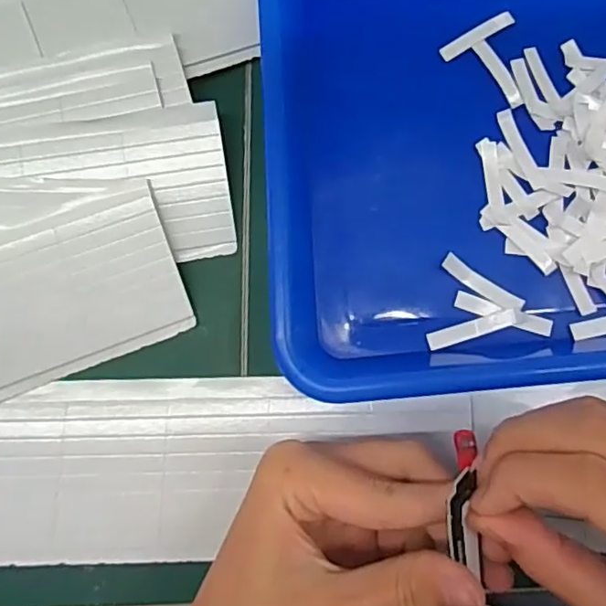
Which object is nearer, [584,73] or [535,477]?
[535,477]

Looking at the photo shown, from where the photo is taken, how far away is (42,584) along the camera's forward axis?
1.048ft

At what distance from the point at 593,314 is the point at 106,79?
0.277m

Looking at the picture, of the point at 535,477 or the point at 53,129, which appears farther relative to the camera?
the point at 53,129

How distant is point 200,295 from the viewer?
0.321 meters

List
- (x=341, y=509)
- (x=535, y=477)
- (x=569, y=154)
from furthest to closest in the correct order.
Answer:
1. (x=569, y=154)
2. (x=341, y=509)
3. (x=535, y=477)

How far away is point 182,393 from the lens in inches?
12.49

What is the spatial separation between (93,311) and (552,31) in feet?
0.946

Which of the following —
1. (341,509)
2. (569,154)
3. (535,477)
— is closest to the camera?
(535,477)

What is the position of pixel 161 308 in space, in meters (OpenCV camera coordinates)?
(-0.069, 0.000, 0.315)

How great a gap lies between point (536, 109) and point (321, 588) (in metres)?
0.246

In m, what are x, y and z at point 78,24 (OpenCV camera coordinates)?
(-0.119, -0.150, 0.318)

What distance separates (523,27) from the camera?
311 mm

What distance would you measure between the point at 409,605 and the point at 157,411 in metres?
0.148

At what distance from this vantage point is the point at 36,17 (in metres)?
0.319

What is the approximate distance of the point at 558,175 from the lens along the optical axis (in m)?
0.296

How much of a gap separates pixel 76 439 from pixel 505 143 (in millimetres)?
261

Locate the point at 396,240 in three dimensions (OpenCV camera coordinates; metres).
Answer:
(0.050, -0.034, 0.312)

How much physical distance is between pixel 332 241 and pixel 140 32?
0.152 m

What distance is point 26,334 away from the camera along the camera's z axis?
32.3 centimetres

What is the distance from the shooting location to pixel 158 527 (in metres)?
0.311

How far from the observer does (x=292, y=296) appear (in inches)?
11.55
